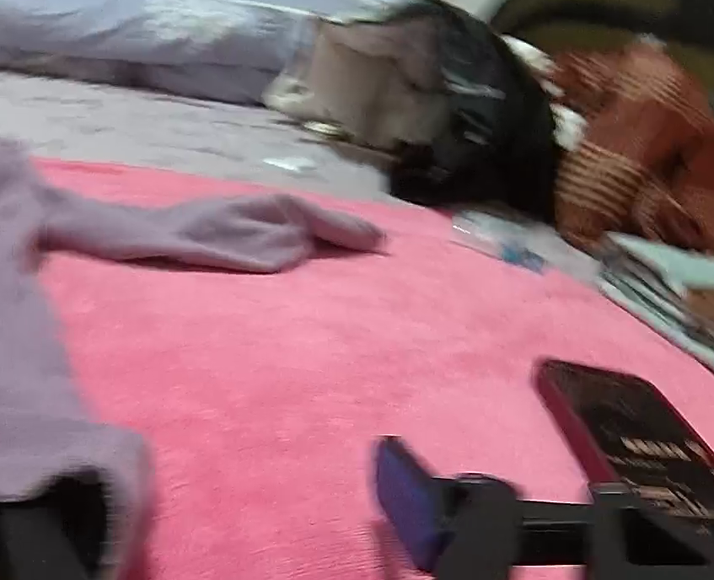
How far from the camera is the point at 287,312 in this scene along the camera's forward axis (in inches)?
12.79

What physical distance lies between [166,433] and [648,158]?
71.9 centimetres

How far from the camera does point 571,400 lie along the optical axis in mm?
285

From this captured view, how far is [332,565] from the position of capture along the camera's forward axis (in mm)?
155

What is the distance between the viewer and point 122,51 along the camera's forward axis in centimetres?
95.0

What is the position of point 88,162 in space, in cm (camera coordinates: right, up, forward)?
(-23.1, 11.3, 50.6)

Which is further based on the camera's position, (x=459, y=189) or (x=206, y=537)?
(x=459, y=189)

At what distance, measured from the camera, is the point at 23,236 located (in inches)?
10.87

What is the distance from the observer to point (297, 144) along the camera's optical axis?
2.819ft

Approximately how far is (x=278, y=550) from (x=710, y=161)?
778mm

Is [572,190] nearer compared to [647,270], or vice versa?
[647,270]

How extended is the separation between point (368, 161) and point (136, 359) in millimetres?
674

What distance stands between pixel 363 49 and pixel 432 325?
57.8cm

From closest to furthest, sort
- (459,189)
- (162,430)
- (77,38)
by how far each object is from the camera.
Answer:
(162,430) → (459,189) → (77,38)

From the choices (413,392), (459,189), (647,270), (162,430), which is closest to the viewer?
(162,430)

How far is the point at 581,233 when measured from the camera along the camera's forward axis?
0.735 meters

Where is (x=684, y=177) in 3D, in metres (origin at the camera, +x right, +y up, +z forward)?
(0.423, 0.142, 0.720)

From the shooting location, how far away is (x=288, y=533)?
0.534 ft

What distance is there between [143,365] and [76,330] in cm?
3.6

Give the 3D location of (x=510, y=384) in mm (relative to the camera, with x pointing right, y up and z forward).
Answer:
(79, -47, 312)

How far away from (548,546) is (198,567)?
0.092 m

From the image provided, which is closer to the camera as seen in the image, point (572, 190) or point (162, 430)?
point (162, 430)

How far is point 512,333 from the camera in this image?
0.385m
